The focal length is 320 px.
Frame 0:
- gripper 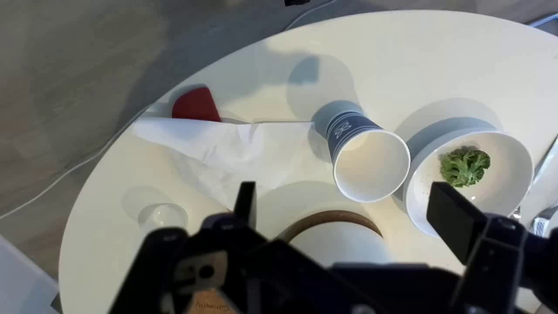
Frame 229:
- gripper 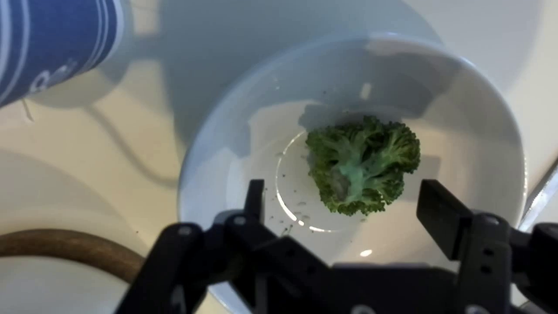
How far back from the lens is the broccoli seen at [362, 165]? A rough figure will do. about 17 cm
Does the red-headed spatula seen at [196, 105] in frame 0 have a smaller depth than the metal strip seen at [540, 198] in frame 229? no
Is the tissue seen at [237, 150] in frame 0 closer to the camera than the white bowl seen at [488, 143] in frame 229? no
